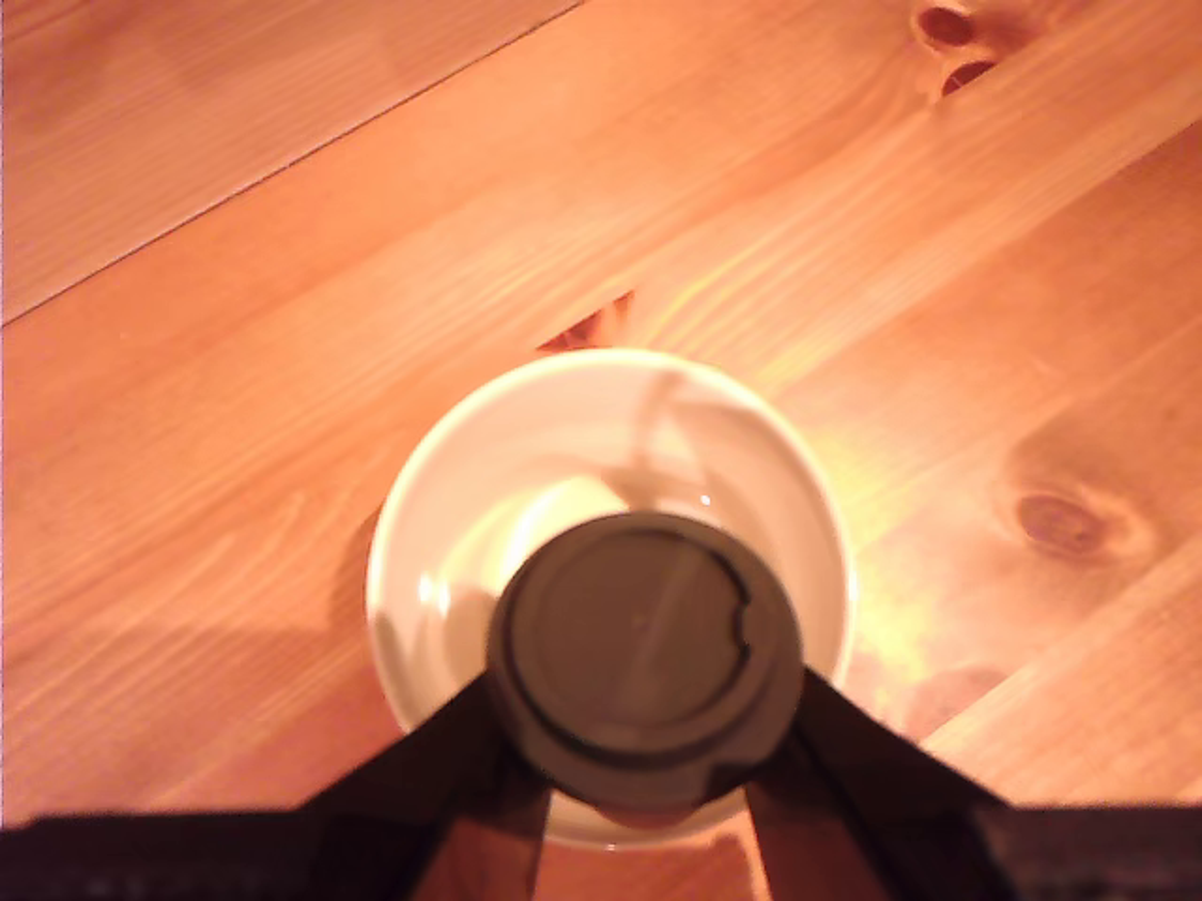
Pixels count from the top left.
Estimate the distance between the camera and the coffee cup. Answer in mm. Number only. 92
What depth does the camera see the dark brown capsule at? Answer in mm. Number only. 88
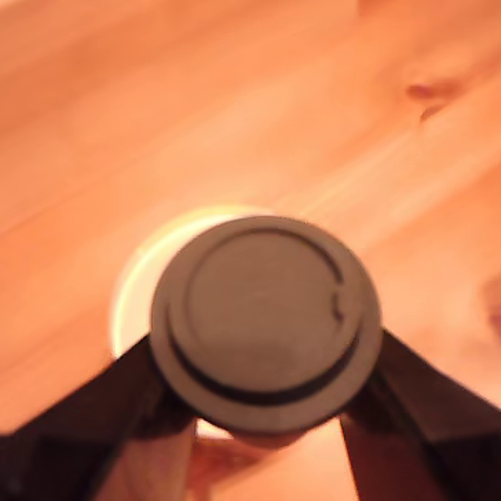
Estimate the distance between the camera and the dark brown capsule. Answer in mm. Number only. 90
